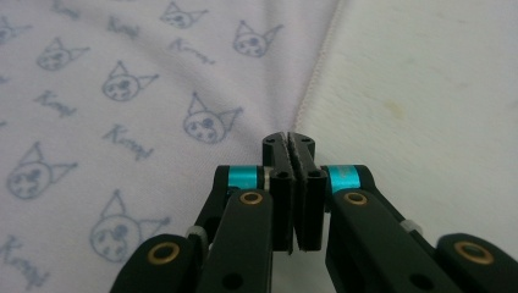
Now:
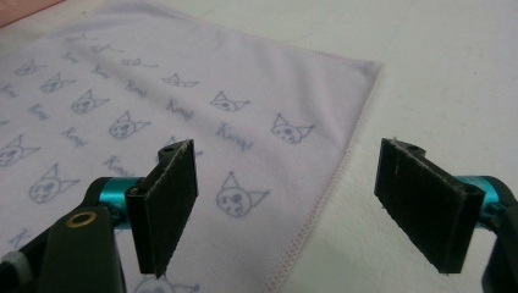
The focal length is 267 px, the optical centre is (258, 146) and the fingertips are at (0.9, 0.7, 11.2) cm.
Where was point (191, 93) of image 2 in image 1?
[135, 8]
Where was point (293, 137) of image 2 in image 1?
[260, 48]
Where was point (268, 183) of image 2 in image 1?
[238, 101]
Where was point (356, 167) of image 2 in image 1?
[337, 82]
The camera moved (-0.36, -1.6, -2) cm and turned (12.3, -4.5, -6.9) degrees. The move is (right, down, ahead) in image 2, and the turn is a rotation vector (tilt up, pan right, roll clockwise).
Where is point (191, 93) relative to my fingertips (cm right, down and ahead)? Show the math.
Match in image 1: (135, 8)
Lens distortion: small
Corrected for the turn = (135, 8) rotated by (-12.3, 4.5, 6.9) degrees = (181, 66)
Shift in y = 66 - 93 = -27 px
Pixels from centre = 66 - 146 = -80 px
Depth = (focal length * move down - pixels from centre * move ahead) / shift = (267 * (-1.6) - (-80) * (-2)) / (-27) = (-427.2 - 160) / (-27) = -587.2 / (-27) = 21.7 cm
Right of the camera = (x - centre x) * depth / focal length = (191 - 258) * 21.7 / 267 = -5.4 cm
Down from the camera = (y - centre y) * depth / focal length = (93 - 146) * 21.7 / 267 = -4.3 cm
From the fingertips = (right, down, depth) - fingertips = (-5.4, -4.3, 21.7) - (0.9, 0.7, 11.2) = (-6.3, -5.0, 10.5) cm
Between the fingers? no
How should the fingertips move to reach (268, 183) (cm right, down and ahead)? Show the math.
Match in image 1: (238, 101)
Lens distortion: small
Corrected for the turn = (238, 101) rotated by (-12.3, 4.5, 6.9) degrees = (261, 158)
Shift in y = 158 - 183 = -25 px
Pixels from centre = 158 - 146 = 12 px
Depth = (focal length * move down - pixels from centre * move ahead) / shift = (267 * (-1.6) - 12 * (-2)) / (-25) = (-427.2 - (-24)) / (-25) = -403.2 / (-25) = 16.1 cm
Right of the camera = (x - centre x) * depth / focal length = (268 - 258) * 16.1 / 267 = 0.6 cm
Down from the camera = (y - centre y) * depth / focal length = (183 - 146) * 16.1 / 267 = 2.2 cm
From the fingertips = (right, down, depth) - fingertips = (0.6, 2.2, 16.1) - (0.9, 0.7, 11.2) = (-0.3, 1.5, 4.9) cm
Between the fingers? no
